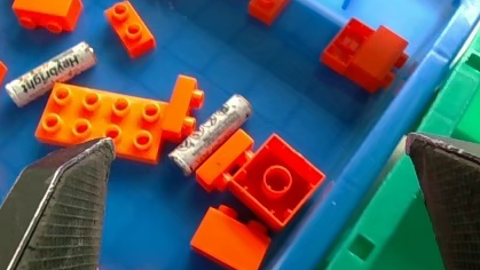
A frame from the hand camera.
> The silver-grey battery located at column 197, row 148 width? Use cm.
1.3cm
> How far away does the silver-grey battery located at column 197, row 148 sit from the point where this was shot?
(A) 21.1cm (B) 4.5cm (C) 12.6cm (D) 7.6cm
(A) 21.1cm
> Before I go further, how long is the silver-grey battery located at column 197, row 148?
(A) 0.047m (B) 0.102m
(A) 0.047m
